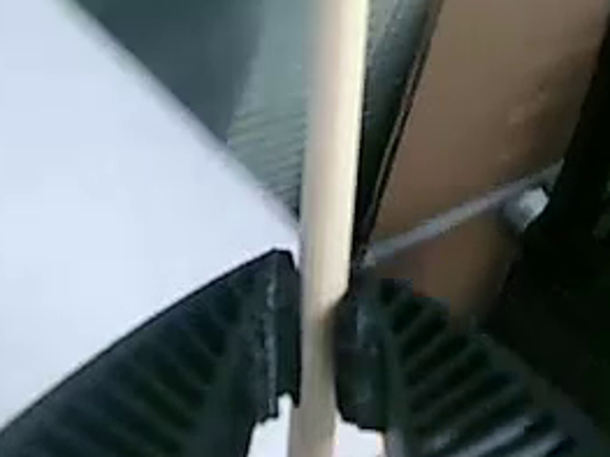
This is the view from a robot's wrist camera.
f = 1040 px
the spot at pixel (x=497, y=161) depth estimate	1.38 m.
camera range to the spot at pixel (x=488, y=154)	1.37 m.
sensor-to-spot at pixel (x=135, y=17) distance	1.00 m.
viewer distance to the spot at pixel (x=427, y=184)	1.34 m.
